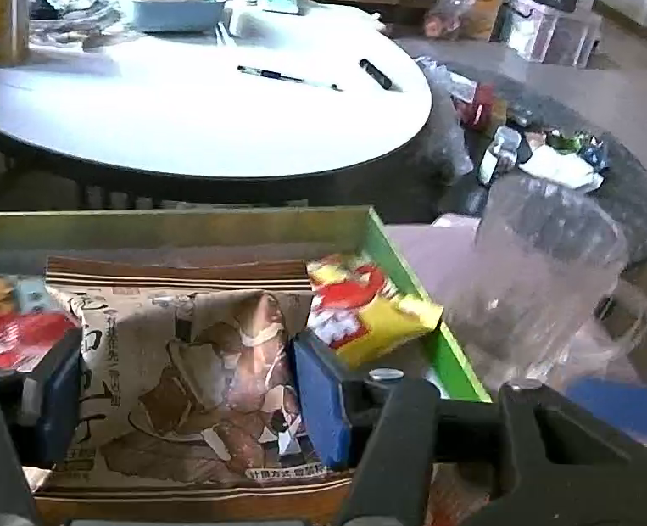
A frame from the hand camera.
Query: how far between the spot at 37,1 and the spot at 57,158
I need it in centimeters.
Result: 37 cm
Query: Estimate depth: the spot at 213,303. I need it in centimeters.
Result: 14 cm
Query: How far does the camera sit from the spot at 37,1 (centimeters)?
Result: 82 cm
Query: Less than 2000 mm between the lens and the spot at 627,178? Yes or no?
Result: yes
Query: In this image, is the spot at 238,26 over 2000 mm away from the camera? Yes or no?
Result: no
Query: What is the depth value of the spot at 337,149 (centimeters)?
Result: 73 cm
